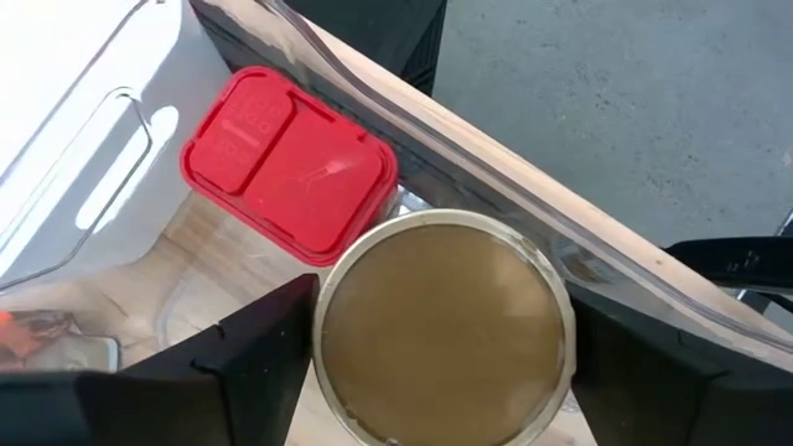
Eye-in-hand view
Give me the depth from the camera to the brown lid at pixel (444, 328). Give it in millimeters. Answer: 85
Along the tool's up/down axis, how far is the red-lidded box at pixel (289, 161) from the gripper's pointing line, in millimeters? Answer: up by 29
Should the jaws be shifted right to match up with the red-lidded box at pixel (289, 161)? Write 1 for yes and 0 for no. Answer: 0
